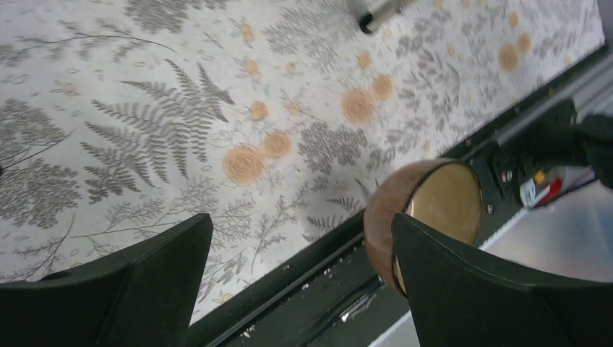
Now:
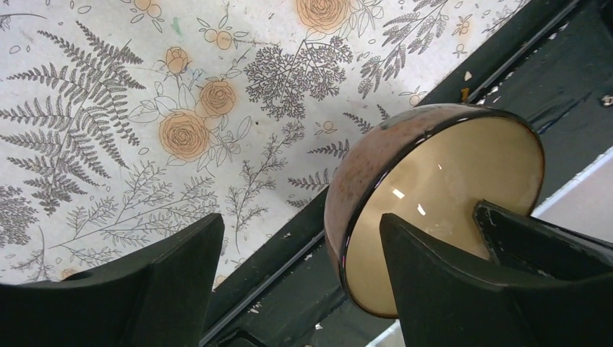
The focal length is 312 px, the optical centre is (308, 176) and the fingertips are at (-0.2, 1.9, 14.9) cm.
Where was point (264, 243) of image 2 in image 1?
[274, 268]
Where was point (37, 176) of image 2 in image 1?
[100, 164]
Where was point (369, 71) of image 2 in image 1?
[374, 156]
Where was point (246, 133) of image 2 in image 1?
[289, 175]
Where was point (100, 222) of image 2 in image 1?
[138, 220]
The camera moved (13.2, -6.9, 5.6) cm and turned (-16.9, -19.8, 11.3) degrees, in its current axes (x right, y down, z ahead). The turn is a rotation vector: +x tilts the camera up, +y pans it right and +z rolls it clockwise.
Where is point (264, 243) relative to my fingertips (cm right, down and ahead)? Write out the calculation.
Same point in image 1: (274, 268)
Lens distortion: small
Without the rotation = (274, 268) rotated by (16.9, 19.8, -11.3) degrees = (392, 168)
Disparity in x = 392 − 264 = 128 px
Pixels from centre = 392 − 308 = 84 px
Depth = (focal length × move right − pixels from centre × move ahead) / disparity = (312 × 13.2 − 84 × 5.6) / 128 = (4118.4 − 470.4) / 128 = 3648 / 128 = 28.5 cm
Right of the camera = (x − centre x) × depth / focal length = (264 − 308) × 28.5 / 312 = -4.0 cm
Down from the camera = (y − centre y) × depth / focal length = (243 − 176) × 28.5 / 312 = 6.1 cm
Offset = (right, down, depth) − fingertips = (-4.0, 6.1, 28.5) − (-0.2, 1.9, 14.9) = (-3.8, 4.2, 13.6) cm
Between the fingers? no
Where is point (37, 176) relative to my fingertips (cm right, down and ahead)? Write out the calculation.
Same point in image 1: (100, 164)
Lens distortion: small
Without the rotation = (100, 164) rotated by (16.9, 19.8, -11.3) degrees = (219, 104)
Disparity in x = 219 − 37 = 182 px
Pixels from centre = 219 − 308 = -89 px
Depth = (focal length × move right − pixels from centre × move ahead) / disparity = (312 × 13.2 − (-89) × 5.6) / 182 = (4118.4 − (-498.4)) / 182 = 4616.8 / 182 = 25.4 cm
Right of the camera ≈ -22.4 cm
Down from the camera ≈ -0.1 cm
Offset = (right, down, depth) − fingertips = (-22.4, -0.1, 25.4) − (-0.2, 1.9, 14.9) = (-22.2, -2.0, 10.5) cm
Between the fingers? no
